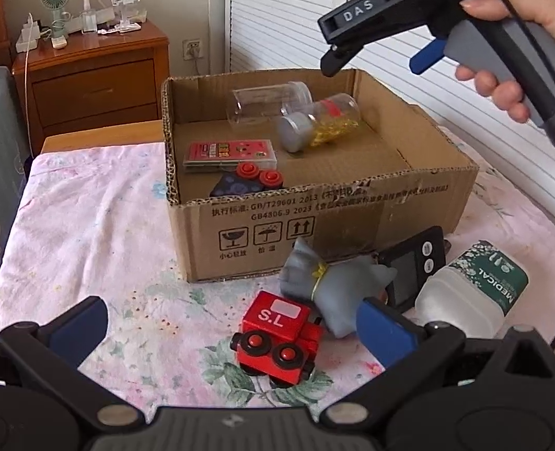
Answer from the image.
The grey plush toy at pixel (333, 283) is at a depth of 249 mm.
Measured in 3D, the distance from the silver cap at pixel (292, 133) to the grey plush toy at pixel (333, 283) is 190 mm.
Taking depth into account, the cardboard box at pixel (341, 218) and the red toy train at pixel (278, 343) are 103 mm apart.
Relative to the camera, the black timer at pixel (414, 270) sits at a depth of 280 mm.
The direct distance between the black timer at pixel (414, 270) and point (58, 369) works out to 258 mm.
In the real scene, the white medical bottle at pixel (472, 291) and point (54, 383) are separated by 253 mm, point to point.
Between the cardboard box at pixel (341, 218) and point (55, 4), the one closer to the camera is the cardboard box at pixel (341, 218).
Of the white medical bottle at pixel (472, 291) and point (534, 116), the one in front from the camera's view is point (534, 116).
